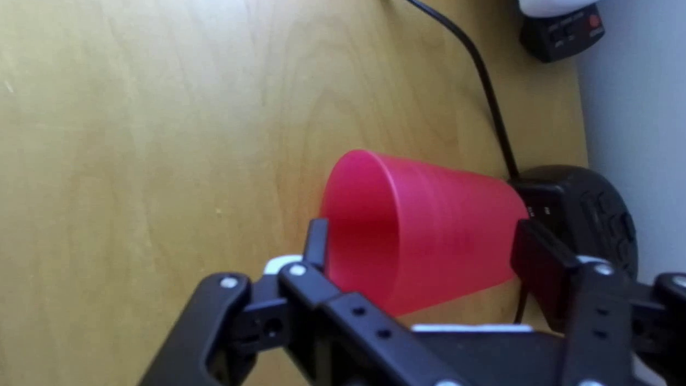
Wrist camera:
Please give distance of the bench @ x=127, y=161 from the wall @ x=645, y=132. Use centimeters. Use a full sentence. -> Going straight from the bench @ x=127, y=161 to the wall @ x=645, y=132 covers 30.7cm.
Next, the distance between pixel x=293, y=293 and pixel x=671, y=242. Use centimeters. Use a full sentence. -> The vector from pixel x=293, y=293 to pixel x=671, y=242 has a length of 27.8cm.
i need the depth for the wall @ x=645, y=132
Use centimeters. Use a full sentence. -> From the viewpoint of this photo, the wall @ x=645, y=132 is 26.4cm away.
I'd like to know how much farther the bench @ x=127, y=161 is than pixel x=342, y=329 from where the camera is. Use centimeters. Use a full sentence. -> The additional distance from the camera to the bench @ x=127, y=161, beyond pixel x=342, y=329, is 9.5cm.
